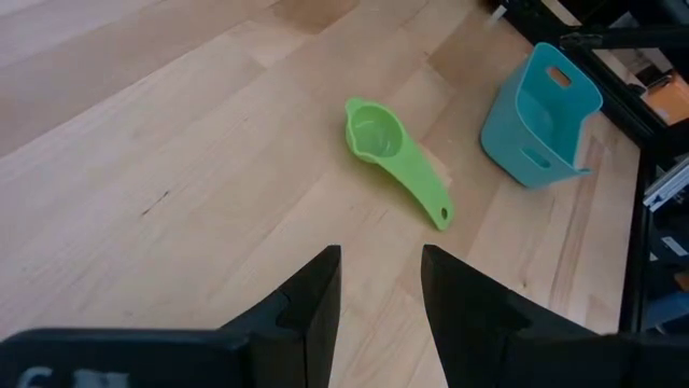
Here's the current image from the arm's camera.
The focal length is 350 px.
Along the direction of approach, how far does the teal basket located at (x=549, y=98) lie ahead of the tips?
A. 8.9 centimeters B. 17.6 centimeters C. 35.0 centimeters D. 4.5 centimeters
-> C
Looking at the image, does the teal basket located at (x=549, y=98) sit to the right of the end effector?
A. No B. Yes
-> B
